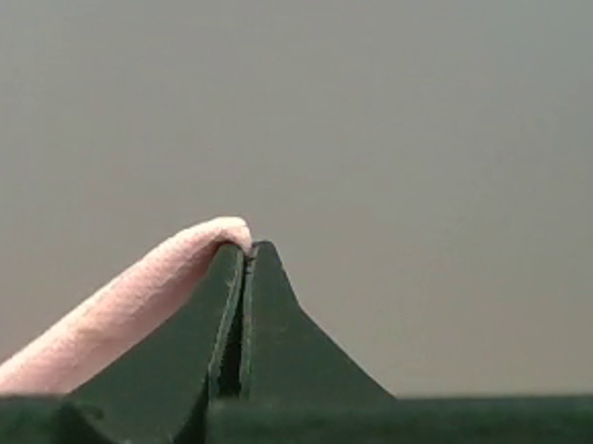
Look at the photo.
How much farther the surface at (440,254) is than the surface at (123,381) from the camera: 63.9 centimetres.
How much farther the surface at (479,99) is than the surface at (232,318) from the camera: 54.1 centimetres.
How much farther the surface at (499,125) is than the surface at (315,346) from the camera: 56.1 centimetres.
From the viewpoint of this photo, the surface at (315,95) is 66.9 centimetres away.
